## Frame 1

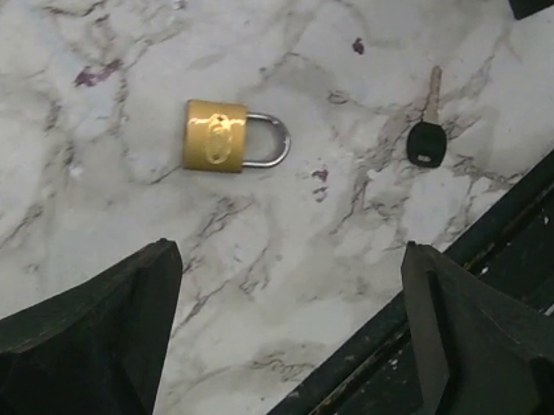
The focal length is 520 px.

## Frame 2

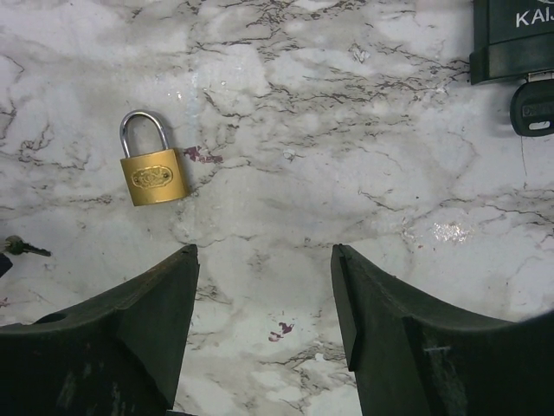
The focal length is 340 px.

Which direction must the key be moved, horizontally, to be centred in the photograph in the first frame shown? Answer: Left
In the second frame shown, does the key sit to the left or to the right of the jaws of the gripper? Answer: Left
